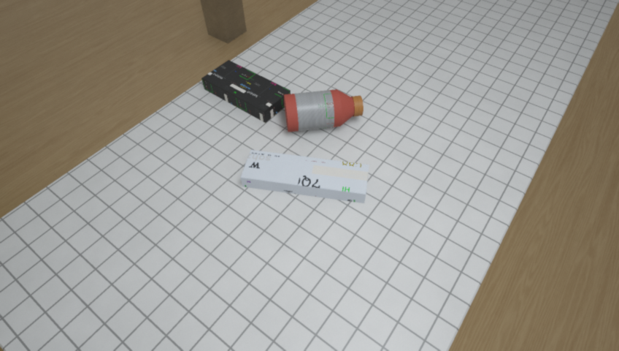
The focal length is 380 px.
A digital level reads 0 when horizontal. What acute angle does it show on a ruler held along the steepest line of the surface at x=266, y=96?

0°

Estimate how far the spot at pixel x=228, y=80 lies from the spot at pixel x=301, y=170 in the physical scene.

8.7 inches

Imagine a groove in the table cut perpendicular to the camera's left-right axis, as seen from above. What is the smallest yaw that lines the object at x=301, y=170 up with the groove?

80°

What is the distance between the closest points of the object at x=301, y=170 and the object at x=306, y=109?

1.8 inches

